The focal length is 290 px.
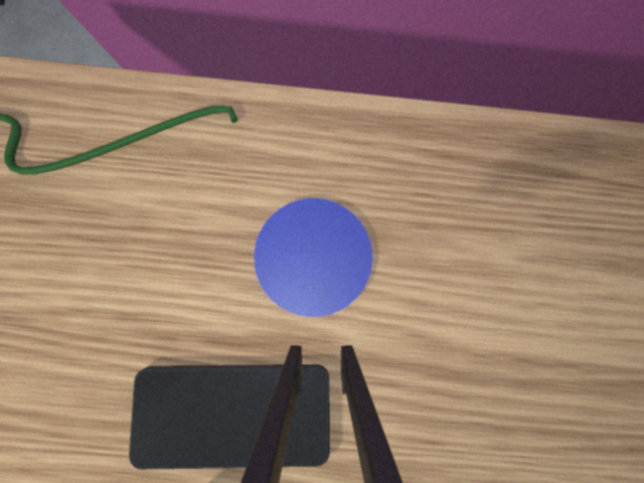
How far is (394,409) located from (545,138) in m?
0.266

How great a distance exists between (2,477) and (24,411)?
1.89 inches

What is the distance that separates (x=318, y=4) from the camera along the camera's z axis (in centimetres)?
35.4

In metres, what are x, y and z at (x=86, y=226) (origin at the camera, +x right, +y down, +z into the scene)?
(-0.195, -0.012, 0.240)

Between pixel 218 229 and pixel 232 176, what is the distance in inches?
1.85

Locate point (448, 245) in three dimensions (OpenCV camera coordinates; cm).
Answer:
(10.6, 0.3, 24.5)

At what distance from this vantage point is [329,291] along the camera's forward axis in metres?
0.234

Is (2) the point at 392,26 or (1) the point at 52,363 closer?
(1) the point at 52,363

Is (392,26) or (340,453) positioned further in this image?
(392,26)

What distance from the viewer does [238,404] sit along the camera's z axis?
0.219 meters

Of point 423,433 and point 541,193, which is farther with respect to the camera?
point 541,193

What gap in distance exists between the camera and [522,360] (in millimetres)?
235

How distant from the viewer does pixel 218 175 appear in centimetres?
24.7

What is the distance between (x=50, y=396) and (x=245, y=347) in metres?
0.152

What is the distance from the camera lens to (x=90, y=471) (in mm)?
219

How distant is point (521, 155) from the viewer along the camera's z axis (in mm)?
255

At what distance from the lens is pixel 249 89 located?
257 millimetres
